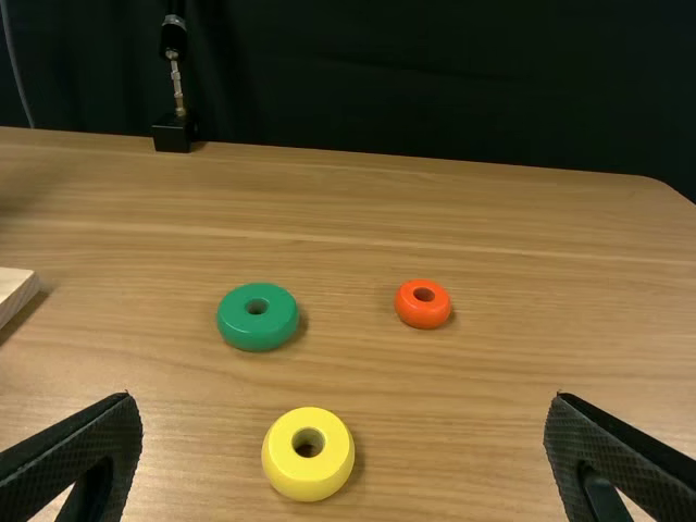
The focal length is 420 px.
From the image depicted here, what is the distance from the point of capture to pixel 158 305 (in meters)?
0.327

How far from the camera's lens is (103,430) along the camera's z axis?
0.269 feet

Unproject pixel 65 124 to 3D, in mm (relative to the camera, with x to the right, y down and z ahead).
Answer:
(-472, -238, 717)

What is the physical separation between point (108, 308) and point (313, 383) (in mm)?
171

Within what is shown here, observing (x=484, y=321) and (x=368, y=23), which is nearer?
(x=484, y=321)

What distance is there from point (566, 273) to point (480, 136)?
365mm

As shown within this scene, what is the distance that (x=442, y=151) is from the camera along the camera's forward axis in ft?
2.337

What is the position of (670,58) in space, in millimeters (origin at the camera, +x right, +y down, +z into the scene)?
(486, -302, 616)

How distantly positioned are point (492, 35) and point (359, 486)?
63.3 centimetres

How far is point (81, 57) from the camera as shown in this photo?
2.149 ft

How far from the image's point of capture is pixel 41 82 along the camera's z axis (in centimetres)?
67.9

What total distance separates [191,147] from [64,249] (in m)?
0.255

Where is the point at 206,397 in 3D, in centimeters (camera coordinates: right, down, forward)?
(-8.5, 8.5, 26.4)

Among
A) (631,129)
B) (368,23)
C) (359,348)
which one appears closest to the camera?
(359,348)

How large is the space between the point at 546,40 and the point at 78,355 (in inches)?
27.50

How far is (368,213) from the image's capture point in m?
0.467

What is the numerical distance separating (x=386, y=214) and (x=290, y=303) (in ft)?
0.652

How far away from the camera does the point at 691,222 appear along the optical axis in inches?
20.10

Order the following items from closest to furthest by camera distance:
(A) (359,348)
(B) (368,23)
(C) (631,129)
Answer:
(A) (359,348), (B) (368,23), (C) (631,129)

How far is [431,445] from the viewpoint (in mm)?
248

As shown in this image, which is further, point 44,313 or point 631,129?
point 631,129

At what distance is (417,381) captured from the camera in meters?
0.286
